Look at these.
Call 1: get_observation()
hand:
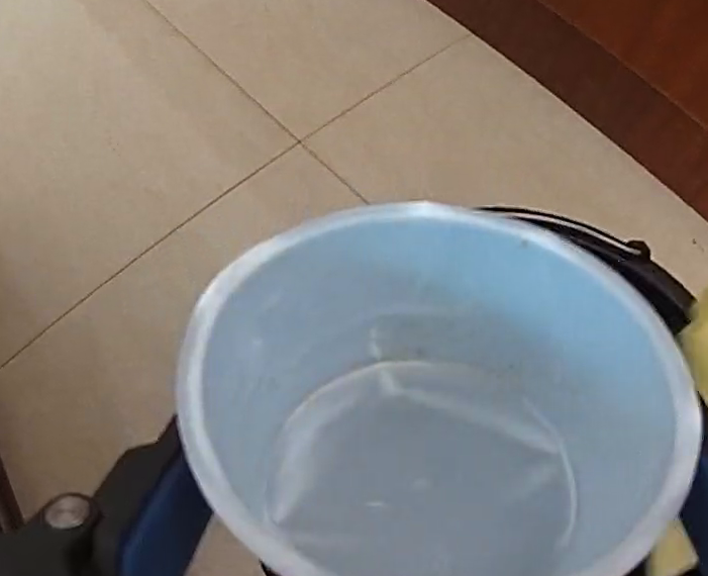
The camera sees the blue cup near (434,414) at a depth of 0.13 m.
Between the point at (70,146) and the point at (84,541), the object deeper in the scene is the point at (70,146).
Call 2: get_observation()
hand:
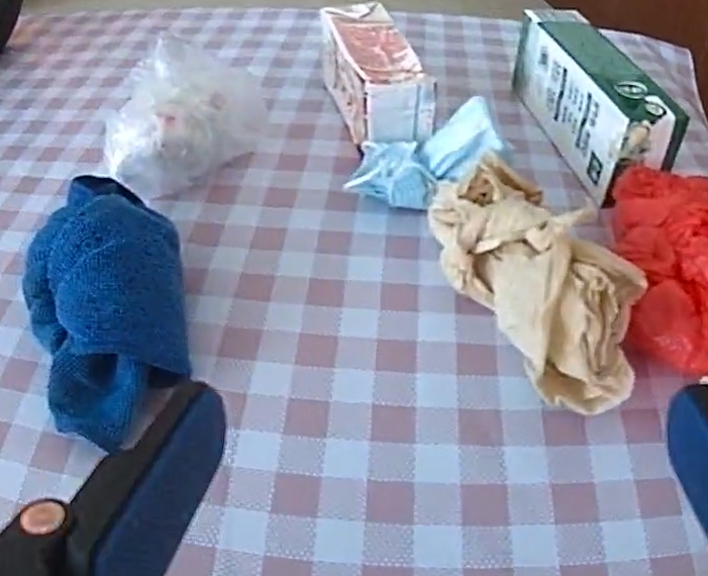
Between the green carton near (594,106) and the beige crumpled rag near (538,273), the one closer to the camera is the beige crumpled rag.
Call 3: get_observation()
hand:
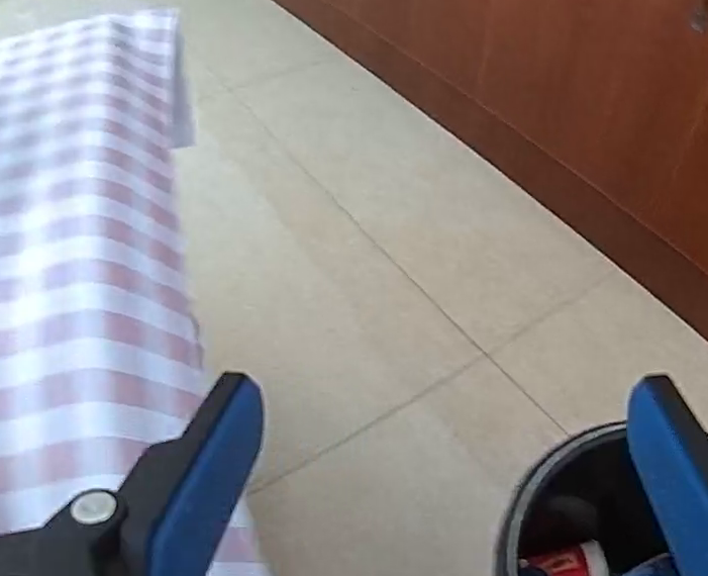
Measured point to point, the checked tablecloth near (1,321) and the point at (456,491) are 0.54 m apart.
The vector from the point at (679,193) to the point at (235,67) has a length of 0.96 m.
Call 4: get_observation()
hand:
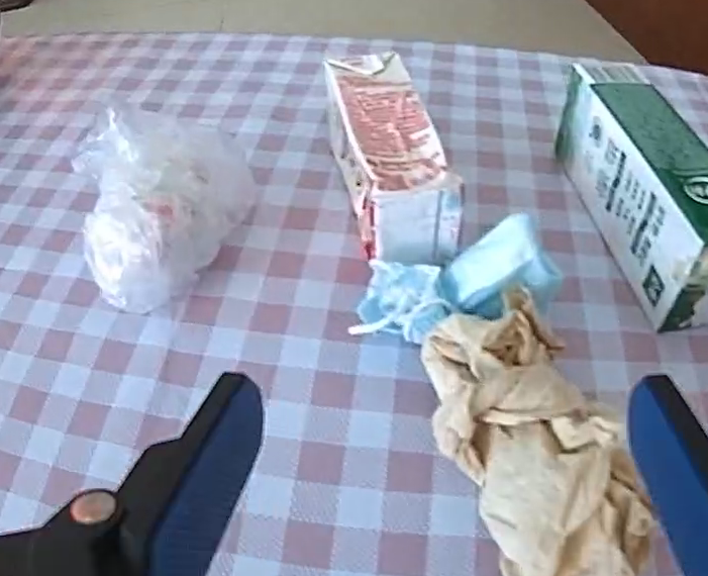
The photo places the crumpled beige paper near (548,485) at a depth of 0.15 m.
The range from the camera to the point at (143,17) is 1.53 m.
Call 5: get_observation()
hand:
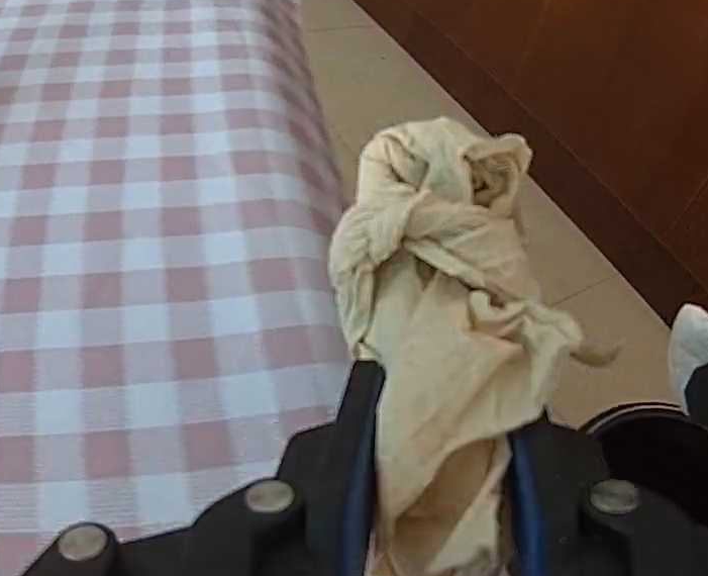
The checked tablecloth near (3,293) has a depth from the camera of 0.18 m.
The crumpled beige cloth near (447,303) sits 0.11 m from the camera.
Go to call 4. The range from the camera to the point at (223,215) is 0.25 m.
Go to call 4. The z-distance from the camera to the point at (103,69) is 0.39 m.
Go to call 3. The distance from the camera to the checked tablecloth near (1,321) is 0.23 m.
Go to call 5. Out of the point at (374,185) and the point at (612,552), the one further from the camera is the point at (374,185).
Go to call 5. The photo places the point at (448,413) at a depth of 0.10 m.
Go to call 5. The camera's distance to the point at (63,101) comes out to 0.25 m.
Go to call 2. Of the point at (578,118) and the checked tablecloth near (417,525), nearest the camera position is the checked tablecloth near (417,525).
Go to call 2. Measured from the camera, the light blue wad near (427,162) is 0.26 m away.
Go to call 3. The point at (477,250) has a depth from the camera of 0.90 m.
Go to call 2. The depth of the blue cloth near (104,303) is 0.19 m.
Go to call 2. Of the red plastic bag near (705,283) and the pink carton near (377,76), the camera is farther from the pink carton.
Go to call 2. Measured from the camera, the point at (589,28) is 0.31 m away.
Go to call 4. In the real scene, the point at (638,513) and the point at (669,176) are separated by 0.14 m, point to point.
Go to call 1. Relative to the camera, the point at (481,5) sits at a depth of 0.66 m.
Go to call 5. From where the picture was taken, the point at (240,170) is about 0.24 m away.
